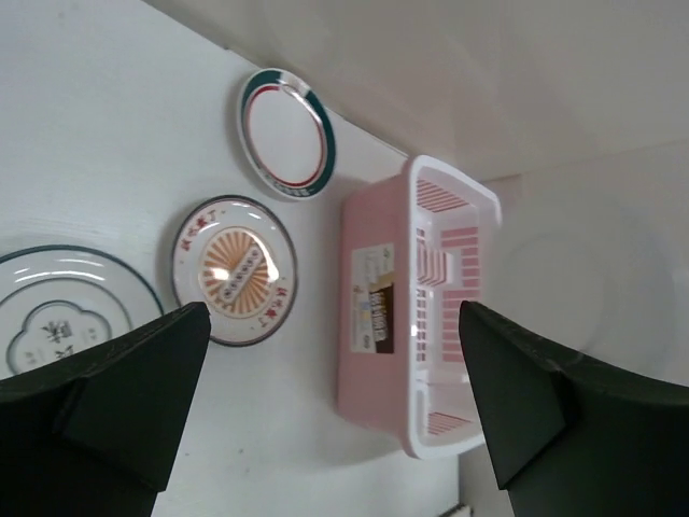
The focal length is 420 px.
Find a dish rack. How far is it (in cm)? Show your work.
Location: (361, 376)
Endpoints: (404, 450), (426, 156)
Size in the image = sqrt((426 - 404)^2 + (450 - 156)^2) = 295 px
Physical size ≈ 38.6 cm
Depth = focal length * physical size / size in the image = 420 * 38.6 / 295 = 55.0 cm
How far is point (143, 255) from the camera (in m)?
0.426
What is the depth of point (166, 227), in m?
0.446
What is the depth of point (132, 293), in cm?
41.2
